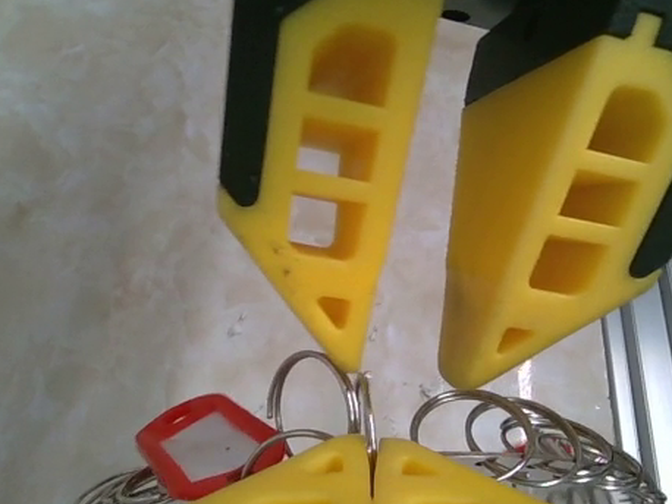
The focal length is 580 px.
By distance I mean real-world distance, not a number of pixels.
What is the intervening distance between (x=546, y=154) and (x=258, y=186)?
43 millimetres

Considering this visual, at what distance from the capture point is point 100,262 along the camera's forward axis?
343mm

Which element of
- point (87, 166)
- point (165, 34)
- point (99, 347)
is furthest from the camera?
point (165, 34)

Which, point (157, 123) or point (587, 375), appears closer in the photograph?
point (587, 375)

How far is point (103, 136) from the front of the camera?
39.3 cm

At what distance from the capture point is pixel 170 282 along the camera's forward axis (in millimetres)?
340

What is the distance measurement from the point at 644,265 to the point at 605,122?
24 millimetres

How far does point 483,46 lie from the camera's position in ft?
0.416

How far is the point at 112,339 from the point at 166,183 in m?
0.108

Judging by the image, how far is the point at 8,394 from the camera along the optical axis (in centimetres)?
30.0

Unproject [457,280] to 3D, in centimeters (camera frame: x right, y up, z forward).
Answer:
(2.4, -0.6, 11.3)

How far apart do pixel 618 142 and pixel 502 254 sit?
25 millimetres

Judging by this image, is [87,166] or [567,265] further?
[87,166]

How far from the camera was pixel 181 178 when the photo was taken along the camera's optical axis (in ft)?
1.244

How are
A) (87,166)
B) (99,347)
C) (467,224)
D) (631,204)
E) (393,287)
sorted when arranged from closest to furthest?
(631,204)
(467,224)
(99,347)
(393,287)
(87,166)

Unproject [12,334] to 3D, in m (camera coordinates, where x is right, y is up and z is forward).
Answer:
(-0.173, -0.045, 0.317)

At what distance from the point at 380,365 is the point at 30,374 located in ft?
0.605

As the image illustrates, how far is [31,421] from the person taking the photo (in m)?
0.294

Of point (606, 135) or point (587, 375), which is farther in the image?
point (587, 375)

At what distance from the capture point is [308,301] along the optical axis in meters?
0.091

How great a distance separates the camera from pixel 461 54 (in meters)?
0.463

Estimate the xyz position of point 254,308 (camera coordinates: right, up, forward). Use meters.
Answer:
(-0.046, -0.032, 0.334)

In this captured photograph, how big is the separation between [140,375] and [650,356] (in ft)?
0.958
